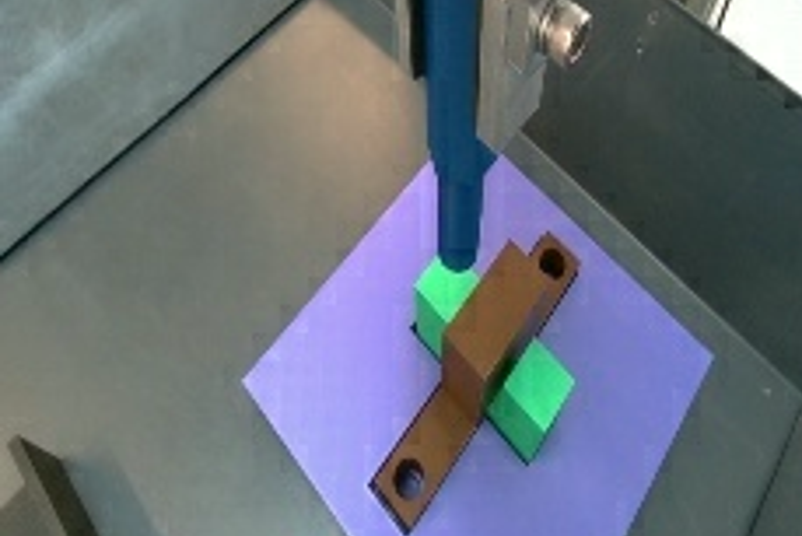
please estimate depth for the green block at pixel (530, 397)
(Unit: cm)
30.9cm
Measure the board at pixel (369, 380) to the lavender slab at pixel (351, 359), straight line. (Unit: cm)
1.7cm
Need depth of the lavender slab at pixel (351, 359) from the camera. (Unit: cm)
37.3cm
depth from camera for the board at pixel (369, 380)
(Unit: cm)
36.8cm
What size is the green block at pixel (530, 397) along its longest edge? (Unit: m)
0.056m
